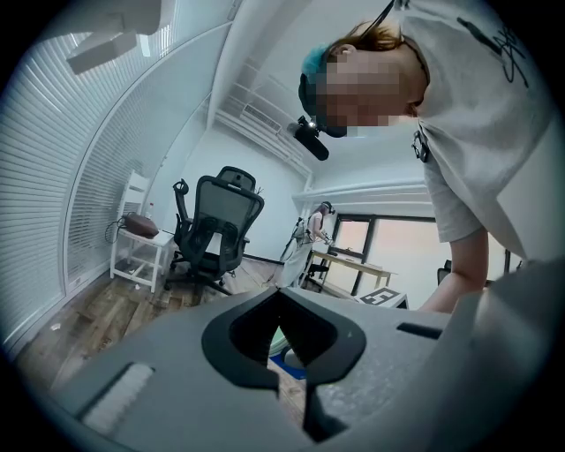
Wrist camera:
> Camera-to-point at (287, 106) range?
~7.6ft.
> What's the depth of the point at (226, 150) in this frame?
~8.9ft.
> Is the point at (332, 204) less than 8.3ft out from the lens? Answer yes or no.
No.
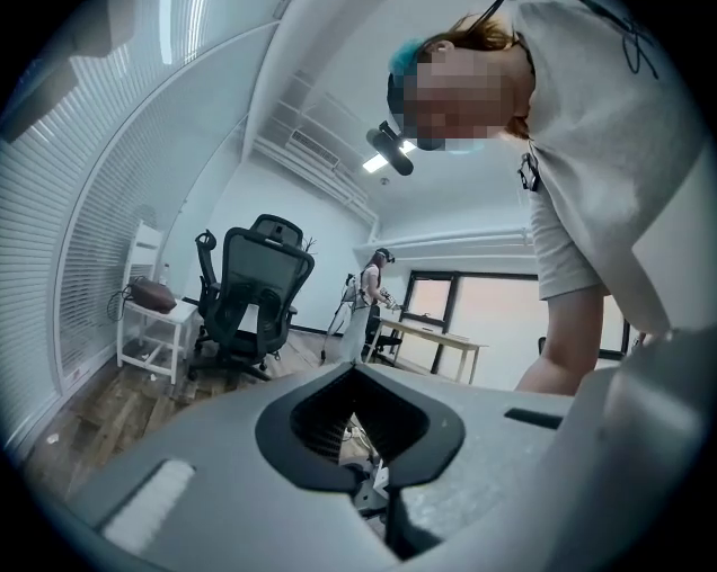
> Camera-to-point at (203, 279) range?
~4.1ft.
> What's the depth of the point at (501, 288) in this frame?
~7.1ft.
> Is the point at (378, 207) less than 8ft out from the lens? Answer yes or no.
No.
